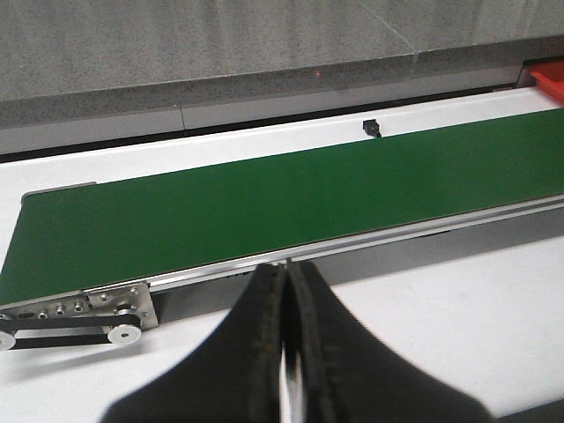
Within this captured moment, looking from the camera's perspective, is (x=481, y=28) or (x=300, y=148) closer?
(x=300, y=148)

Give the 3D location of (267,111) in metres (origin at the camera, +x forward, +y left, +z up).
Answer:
(0.688, 0.024, 0.128)

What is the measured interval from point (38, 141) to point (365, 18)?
1.912 feet

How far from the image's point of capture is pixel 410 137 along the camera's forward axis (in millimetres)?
535

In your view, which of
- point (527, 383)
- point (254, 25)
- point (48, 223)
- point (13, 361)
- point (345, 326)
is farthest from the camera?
point (254, 25)

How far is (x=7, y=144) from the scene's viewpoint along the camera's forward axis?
62.9cm

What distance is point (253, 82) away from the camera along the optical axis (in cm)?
64.1

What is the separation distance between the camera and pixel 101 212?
450 mm

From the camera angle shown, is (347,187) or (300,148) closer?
(347,187)

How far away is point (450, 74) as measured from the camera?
2.380 ft

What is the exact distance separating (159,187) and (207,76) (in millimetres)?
219

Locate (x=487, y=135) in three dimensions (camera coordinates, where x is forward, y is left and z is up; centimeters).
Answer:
(53.3, -25.1, 6.9)

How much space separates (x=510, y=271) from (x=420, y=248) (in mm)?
92

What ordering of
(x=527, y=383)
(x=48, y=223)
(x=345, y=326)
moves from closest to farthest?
(x=345, y=326)
(x=527, y=383)
(x=48, y=223)

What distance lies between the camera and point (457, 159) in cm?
49.6

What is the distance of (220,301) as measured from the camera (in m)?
0.44

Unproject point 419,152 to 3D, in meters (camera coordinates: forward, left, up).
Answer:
(0.510, -0.161, 0.047)

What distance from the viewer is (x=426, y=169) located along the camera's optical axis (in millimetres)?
485

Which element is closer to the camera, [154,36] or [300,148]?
[300,148]

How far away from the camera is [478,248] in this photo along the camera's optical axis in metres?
0.49

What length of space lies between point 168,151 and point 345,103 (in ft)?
0.96

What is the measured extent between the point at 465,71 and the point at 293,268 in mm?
720

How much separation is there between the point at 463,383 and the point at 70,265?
361 mm
